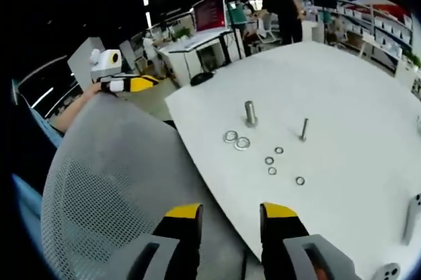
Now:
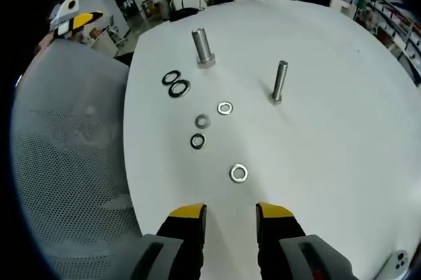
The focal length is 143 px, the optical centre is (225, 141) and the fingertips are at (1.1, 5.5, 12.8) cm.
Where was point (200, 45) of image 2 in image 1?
[250, 114]
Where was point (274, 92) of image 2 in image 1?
[302, 135]
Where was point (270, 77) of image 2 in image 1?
[296, 125]
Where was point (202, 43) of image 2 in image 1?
[251, 112]
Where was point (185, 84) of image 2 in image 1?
[245, 140]
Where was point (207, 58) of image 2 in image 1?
[254, 121]
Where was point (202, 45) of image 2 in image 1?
[251, 114]
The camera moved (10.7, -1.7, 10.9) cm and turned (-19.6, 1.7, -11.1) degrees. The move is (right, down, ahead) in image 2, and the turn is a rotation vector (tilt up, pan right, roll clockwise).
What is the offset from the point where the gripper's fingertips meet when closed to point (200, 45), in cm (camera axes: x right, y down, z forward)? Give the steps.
Match in image 1: (250, 114)
Lens distortion: too large to triangulate
Depth by eye ≈ 17.0 cm
Right of the camera ≈ -3.6 cm
Down from the camera ≈ -13.8 cm
Offset = (right, down, depth) - fingertips = (-3.6, -13.8, 17.0) - (1.1, 5.5, 12.8) = (-4.7, -19.3, 4.2) cm
Between the fingers? no
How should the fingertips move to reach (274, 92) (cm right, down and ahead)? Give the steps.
Match in image 1: (302, 135)
Lens distortion: too large to triangulate
Depth by eye ≈ 15.3 cm
Right of the camera ≈ 5.7 cm
Down from the camera ≈ -5.7 cm
Offset = (right, down, depth) - fingertips = (5.7, -5.7, 15.3) - (1.1, 5.5, 12.8) = (4.6, -11.2, 2.5) cm
Between the fingers? no
